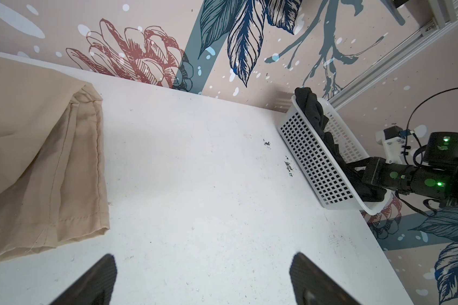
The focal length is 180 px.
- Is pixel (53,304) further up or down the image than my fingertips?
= down
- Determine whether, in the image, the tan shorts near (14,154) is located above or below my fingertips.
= above
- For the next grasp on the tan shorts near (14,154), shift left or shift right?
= left
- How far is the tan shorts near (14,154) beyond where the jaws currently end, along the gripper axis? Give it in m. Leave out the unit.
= 0.13
